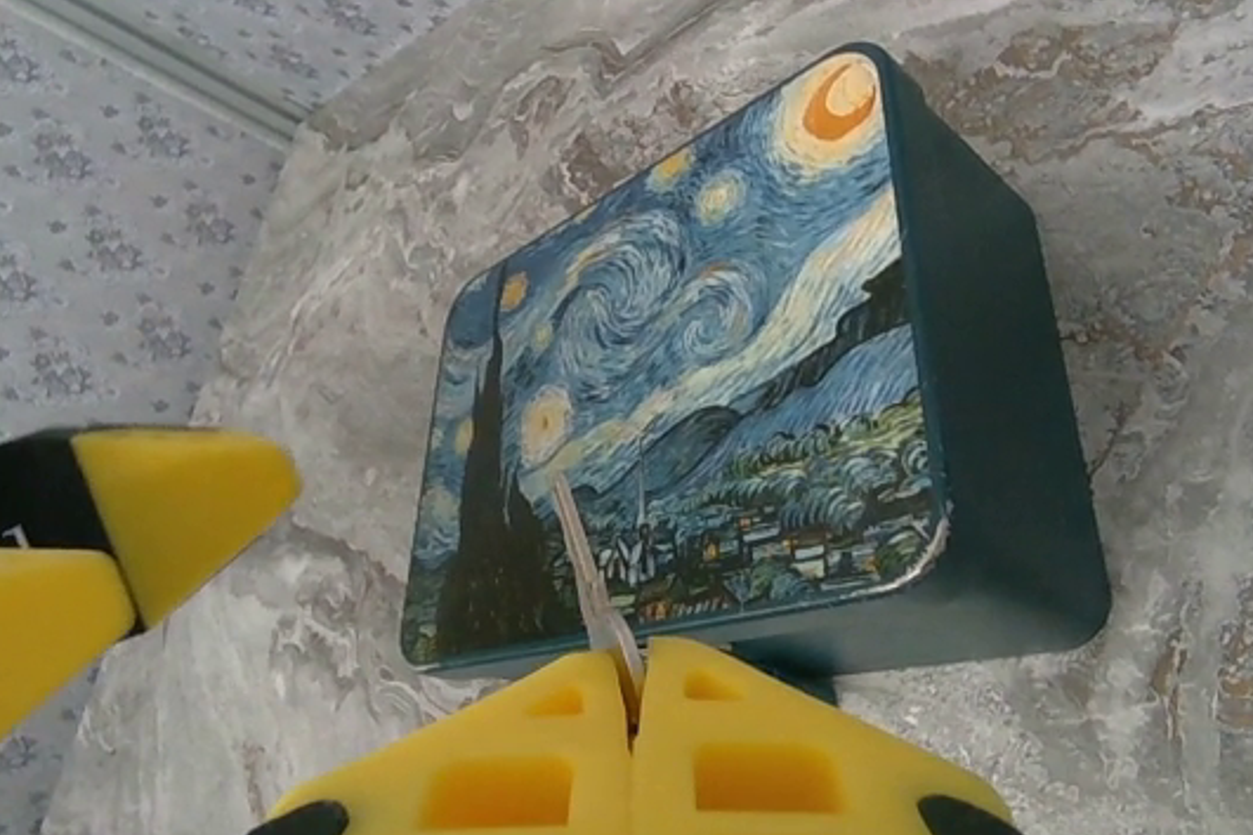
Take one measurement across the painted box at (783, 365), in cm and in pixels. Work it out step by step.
Real size ≈ 18.3 cm
Edge pixels: (435, 404), (1057, 336)
Size in pixels = √((1057 − 435)² + (404 − 336)²) = 626 px
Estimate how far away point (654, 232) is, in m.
0.24
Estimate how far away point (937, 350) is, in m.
0.17
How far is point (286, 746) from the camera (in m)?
0.45
